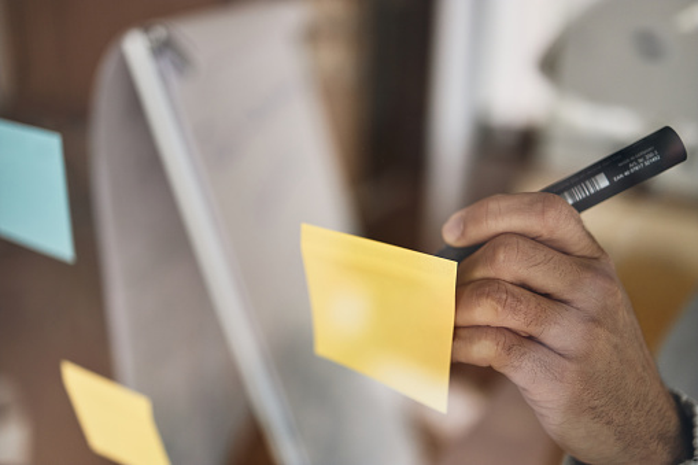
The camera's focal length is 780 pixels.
Checking: how far is the yellow sticky note at pixel column 383, row 312 from my camera right now? Approx. 382 millimeters.
Find the distance between the spot at column 488, row 235 and the camera. Approx. 338 millimeters.
Between the spot at column 30, row 188 and the spot at column 465, row 349, which is nearer the lens? The spot at column 465, row 349.
What's the 3D distance the black marker pen at pixel column 609, row 176 to the spot at column 465, row 349? Approx. 96 millimeters.
please estimate depth for the black marker pen Approx. 324 millimeters.
If I'm looking through this camera, how far away is the spot at column 605, row 310? Approx. 326 millimeters.
